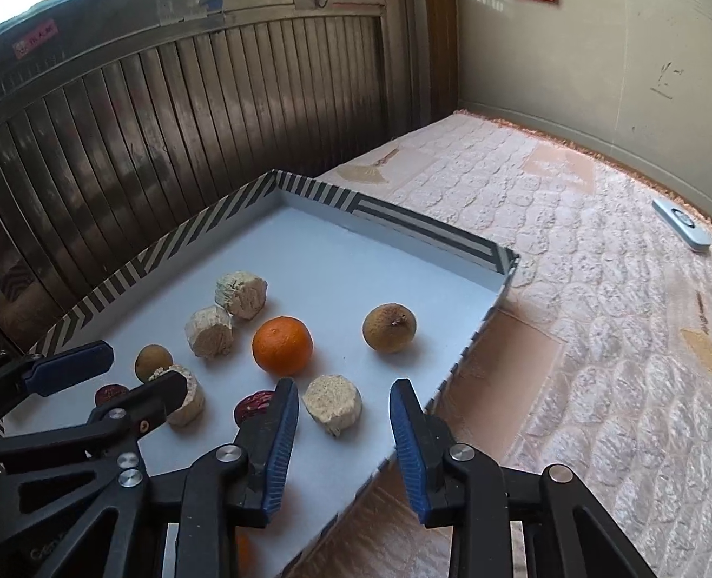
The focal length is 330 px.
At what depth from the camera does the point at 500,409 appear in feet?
0.50

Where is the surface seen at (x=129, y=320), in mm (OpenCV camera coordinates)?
(-171, 22, 210)

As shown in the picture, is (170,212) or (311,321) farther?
(170,212)

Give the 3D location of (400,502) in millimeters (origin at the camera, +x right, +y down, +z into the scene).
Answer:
(21, 93, 124)

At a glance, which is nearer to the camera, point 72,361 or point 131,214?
point 72,361

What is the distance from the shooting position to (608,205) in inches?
11.65

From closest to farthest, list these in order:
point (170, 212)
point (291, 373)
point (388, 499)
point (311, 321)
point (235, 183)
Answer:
point (388, 499), point (291, 373), point (311, 321), point (170, 212), point (235, 183)

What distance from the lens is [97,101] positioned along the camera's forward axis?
0.695 ft

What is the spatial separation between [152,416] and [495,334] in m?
0.18

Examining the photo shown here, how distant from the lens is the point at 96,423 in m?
0.08

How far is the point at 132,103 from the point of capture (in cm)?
24.5

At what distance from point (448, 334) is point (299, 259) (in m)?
0.12

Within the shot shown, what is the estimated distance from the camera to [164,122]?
0.29 metres

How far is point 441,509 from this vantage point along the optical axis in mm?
61

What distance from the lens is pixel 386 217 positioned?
9.26 inches

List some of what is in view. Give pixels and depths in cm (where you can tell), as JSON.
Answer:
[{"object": "grey remote", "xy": [681, 224]}, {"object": "quilted pink mattress", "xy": [606, 300], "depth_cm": 19.8}]

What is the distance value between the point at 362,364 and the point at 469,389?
0.06 metres

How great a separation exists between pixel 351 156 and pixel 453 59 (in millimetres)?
360
